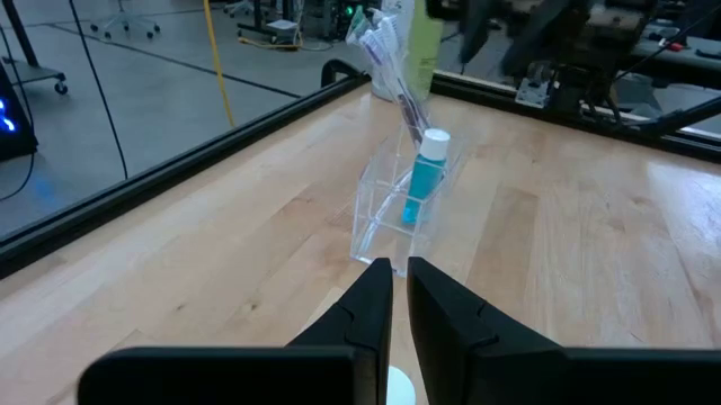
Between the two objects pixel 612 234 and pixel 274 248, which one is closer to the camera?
pixel 274 248

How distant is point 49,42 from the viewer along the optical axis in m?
3.53

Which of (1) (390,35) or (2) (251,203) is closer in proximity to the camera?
(1) (390,35)

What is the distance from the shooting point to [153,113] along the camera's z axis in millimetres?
2531

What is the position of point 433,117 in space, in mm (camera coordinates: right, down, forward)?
(117, -148, 610)

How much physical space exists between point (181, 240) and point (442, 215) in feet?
0.82

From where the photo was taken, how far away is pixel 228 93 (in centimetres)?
293.5

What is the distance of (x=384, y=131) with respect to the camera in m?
0.54

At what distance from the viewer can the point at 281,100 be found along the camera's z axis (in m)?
2.93

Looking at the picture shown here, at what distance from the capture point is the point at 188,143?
2221mm

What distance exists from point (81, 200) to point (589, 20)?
44.4 cm

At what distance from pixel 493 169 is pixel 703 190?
0.29 meters

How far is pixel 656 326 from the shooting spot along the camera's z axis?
11.31 inches

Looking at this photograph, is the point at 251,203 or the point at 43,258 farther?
the point at 251,203

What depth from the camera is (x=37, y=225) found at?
28.1 cm

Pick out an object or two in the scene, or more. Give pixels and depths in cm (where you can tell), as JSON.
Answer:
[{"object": "white cap", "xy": [435, 144], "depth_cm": 30.8}, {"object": "clear-wrapped packet", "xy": [390, 56]}, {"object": "toothbrushing station", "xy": [397, 208], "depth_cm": 38.3}]

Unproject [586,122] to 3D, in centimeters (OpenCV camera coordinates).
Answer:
(38.5, -14.4, 62.5)

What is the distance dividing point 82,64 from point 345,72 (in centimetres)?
359.8
